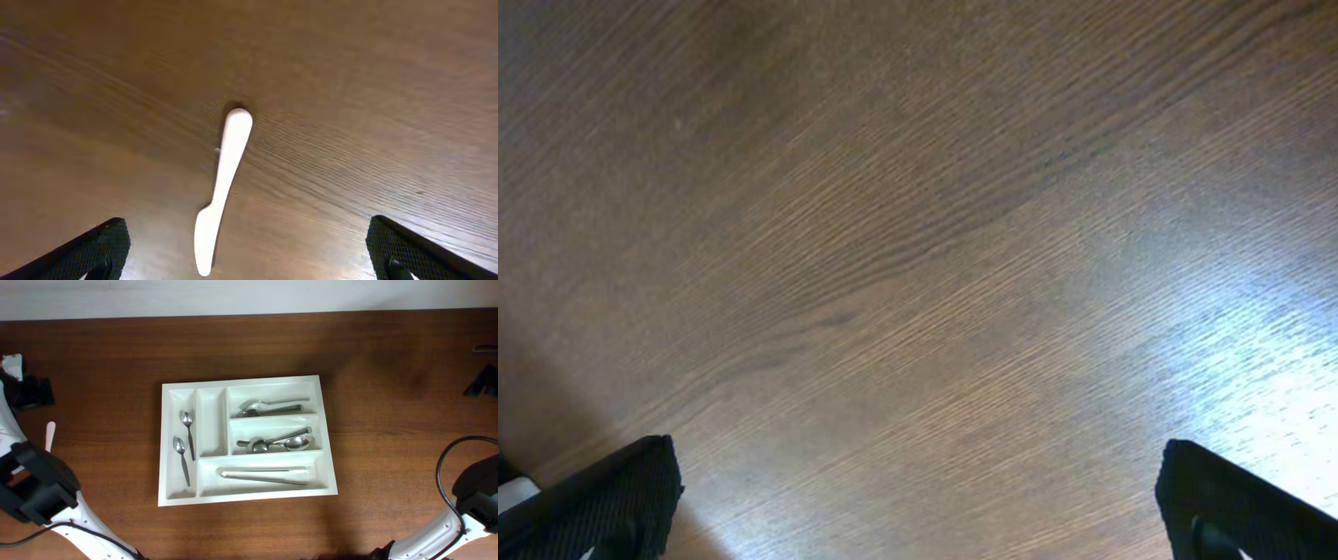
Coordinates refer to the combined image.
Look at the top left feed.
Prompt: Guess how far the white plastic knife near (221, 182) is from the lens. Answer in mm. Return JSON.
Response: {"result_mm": 240}

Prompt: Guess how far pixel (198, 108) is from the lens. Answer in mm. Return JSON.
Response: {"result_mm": 227}

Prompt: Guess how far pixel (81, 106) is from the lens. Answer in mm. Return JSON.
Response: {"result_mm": 240}

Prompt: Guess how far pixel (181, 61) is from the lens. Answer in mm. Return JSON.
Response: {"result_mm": 219}

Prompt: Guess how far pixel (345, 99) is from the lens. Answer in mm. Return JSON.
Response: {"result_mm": 211}

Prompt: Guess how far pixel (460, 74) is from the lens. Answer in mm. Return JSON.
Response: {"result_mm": 197}

